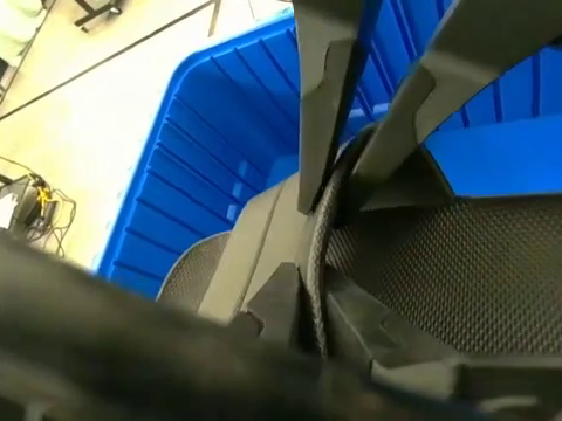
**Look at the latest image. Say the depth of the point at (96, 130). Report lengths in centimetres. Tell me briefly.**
Its depth is about 286.3 cm.

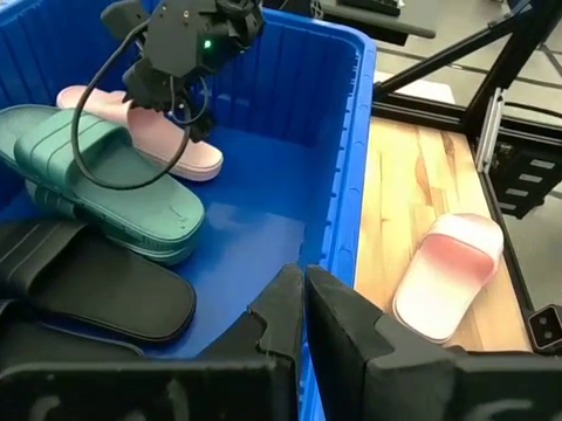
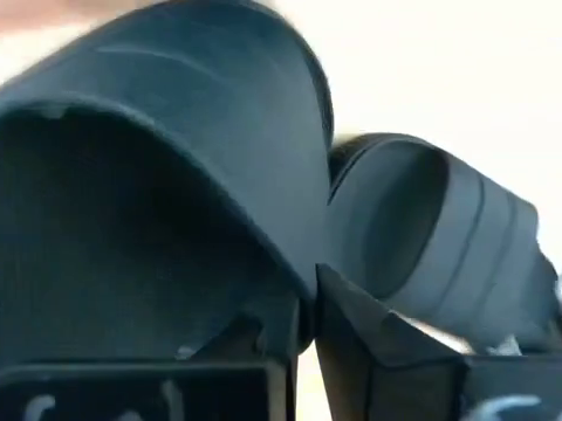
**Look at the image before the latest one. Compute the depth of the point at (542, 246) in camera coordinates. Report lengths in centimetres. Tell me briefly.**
182.1 cm or so.

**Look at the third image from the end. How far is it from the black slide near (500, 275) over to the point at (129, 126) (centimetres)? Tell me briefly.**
Roughly 282.4 cm.

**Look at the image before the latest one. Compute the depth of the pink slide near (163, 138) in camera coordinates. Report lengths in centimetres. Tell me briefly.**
Somewhere near 51.4 cm.

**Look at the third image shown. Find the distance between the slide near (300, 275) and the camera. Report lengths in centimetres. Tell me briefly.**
Depth: 8.9 cm.

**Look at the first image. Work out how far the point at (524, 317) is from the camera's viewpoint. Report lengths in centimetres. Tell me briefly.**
It's roughly 11.4 cm from the lens.

